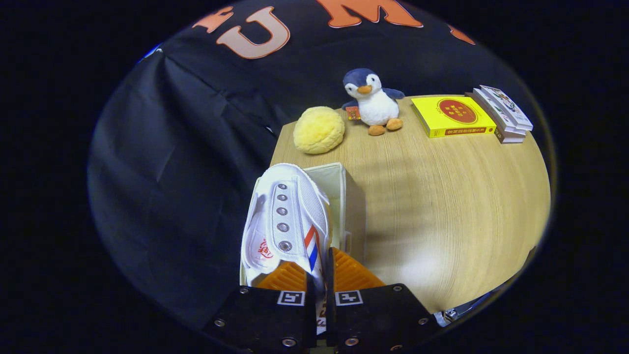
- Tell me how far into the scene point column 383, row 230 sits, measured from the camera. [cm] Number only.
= 32.4
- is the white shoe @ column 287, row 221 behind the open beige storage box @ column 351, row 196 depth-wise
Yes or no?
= No.
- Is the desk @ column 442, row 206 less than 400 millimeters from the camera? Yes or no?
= Yes.
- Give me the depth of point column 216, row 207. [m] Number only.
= 0.710
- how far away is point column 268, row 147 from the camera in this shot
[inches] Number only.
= 39.0
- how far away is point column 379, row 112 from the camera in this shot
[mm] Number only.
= 382
